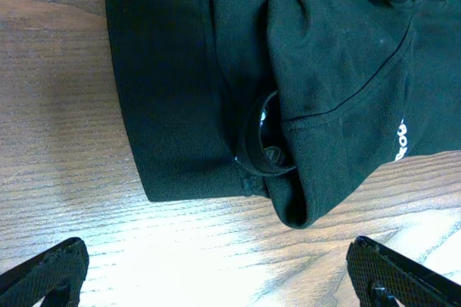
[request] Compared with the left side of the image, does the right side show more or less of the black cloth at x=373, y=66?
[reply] More.
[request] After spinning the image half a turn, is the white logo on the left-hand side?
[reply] Yes.
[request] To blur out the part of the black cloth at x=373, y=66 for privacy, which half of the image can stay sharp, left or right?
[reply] Left.
